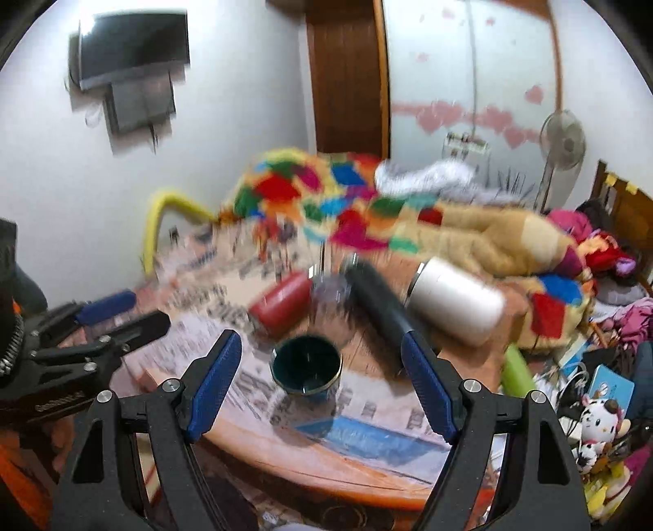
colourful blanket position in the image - column 367, row 203
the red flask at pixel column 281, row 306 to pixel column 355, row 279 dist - 0.115 meters.
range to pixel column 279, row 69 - 1.858 meters.
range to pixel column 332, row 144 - 2.676 meters.
